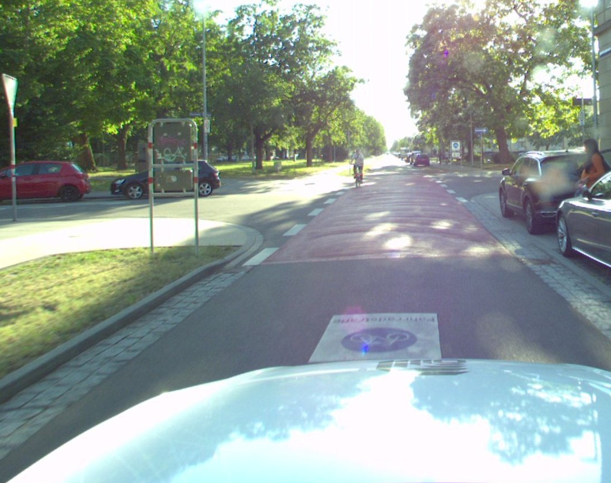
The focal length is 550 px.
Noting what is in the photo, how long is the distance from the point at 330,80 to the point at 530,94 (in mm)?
15183

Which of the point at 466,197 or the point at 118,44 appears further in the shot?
the point at 118,44

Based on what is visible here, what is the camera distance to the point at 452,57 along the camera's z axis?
3547 cm

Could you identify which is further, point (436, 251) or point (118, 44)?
point (118, 44)

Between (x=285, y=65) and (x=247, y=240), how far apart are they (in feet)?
115

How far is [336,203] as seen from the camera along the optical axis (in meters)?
17.0

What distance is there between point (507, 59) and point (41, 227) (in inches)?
1439

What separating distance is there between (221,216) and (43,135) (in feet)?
53.5

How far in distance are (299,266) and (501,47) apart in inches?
1291

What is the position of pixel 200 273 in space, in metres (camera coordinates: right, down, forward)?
(-1.32, 0.38, 7.96)

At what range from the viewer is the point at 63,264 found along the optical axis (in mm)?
9090

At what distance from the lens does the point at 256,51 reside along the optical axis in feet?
131

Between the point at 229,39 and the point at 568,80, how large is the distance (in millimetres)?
26709

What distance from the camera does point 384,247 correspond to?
9.18 meters

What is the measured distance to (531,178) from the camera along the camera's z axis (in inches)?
381

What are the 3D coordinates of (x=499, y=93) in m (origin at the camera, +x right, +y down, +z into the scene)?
(15.04, -11.14, 39.57)

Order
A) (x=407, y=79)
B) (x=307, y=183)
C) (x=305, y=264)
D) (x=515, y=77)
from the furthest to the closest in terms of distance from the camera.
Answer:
(x=515, y=77) → (x=407, y=79) → (x=307, y=183) → (x=305, y=264)

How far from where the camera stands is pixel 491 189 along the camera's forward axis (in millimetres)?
21012

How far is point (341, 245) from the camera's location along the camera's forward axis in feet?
32.1

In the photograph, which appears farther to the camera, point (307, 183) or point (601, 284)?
point (307, 183)

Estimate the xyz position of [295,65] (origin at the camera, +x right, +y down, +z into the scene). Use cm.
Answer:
(-64, -1287, 4031)

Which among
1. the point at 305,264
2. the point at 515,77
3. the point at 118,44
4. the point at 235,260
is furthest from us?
the point at 515,77

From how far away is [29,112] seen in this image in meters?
28.4
